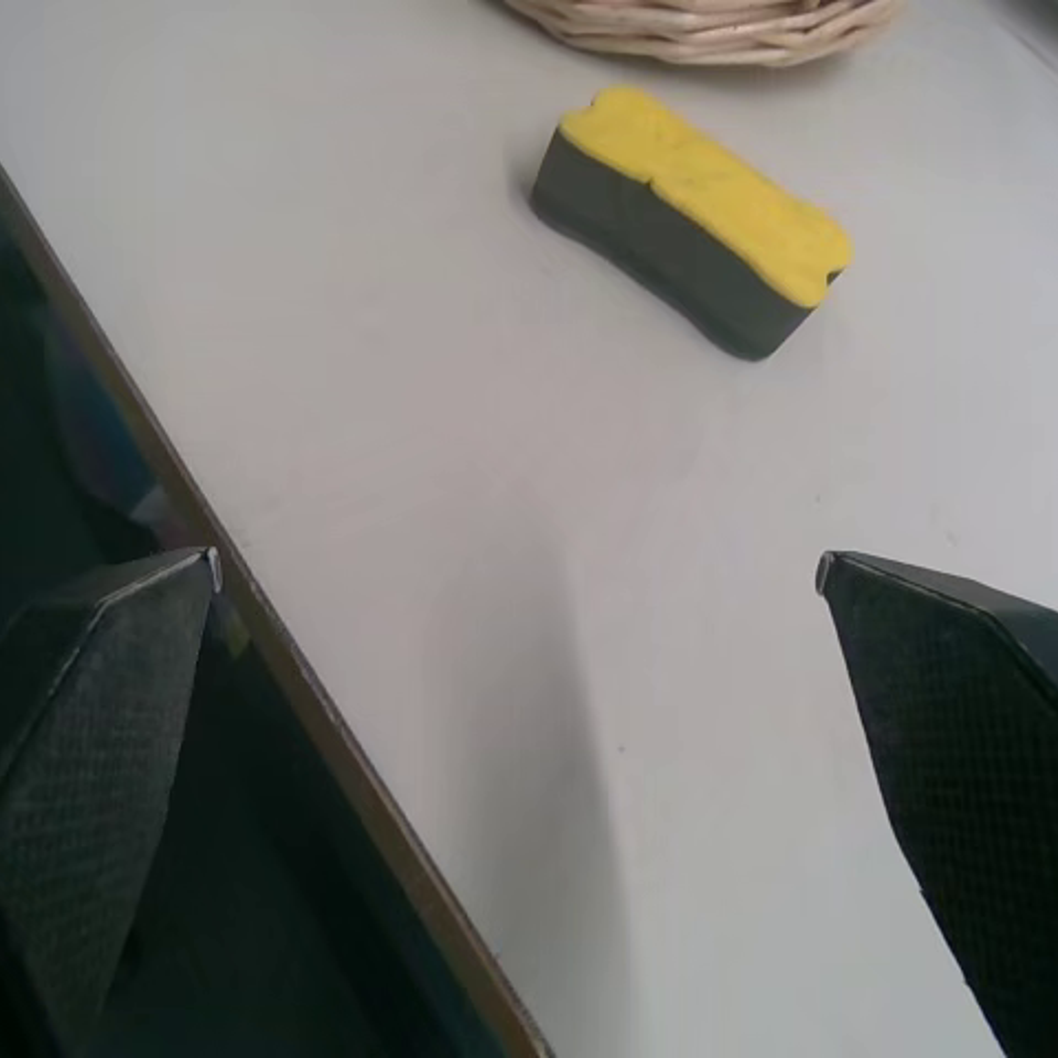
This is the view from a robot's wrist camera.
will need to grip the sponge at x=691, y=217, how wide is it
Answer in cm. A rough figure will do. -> Around 4 cm, I'd say.
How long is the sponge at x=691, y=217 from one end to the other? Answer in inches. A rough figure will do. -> About 3 in.
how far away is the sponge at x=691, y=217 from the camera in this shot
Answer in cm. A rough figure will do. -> Somewhere near 20 cm.
